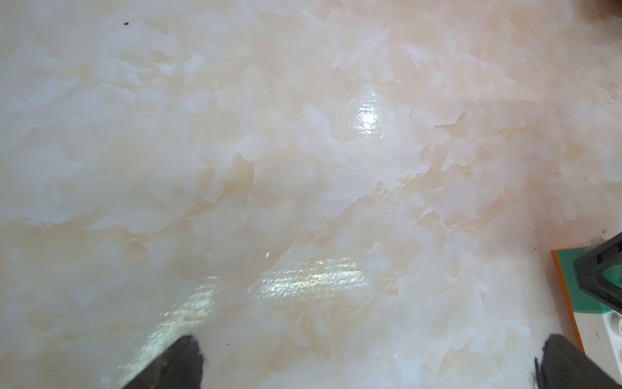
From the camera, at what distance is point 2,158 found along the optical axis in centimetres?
18.2

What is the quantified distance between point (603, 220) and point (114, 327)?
0.974 feet

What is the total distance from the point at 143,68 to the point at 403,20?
0.540 ft

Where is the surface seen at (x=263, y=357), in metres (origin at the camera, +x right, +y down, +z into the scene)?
(-0.019, 0.069, 0.180)

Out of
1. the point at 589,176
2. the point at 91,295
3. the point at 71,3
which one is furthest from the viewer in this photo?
the point at 589,176

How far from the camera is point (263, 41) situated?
0.215m

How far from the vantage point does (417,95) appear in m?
0.225

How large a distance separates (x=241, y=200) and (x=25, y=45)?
0.124 meters

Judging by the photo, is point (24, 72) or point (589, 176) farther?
point (589, 176)

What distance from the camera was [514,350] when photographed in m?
0.198

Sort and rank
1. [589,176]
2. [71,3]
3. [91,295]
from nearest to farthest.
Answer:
[91,295] < [71,3] < [589,176]

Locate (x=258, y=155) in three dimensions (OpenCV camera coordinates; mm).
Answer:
(-26, -21, 200)

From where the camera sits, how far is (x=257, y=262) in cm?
18.8

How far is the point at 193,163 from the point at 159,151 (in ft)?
0.054

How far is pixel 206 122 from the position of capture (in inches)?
7.83

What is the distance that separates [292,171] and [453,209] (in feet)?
0.328

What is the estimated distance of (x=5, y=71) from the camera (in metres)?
0.189

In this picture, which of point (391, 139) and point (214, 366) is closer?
point (214, 366)

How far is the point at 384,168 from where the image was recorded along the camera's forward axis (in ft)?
0.688

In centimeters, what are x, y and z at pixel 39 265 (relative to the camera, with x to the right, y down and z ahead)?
(-10.9, 2.6, 17.5)

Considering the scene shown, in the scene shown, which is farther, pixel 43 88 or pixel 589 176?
pixel 589 176

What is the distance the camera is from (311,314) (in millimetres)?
187

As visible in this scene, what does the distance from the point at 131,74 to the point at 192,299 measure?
11.1 centimetres
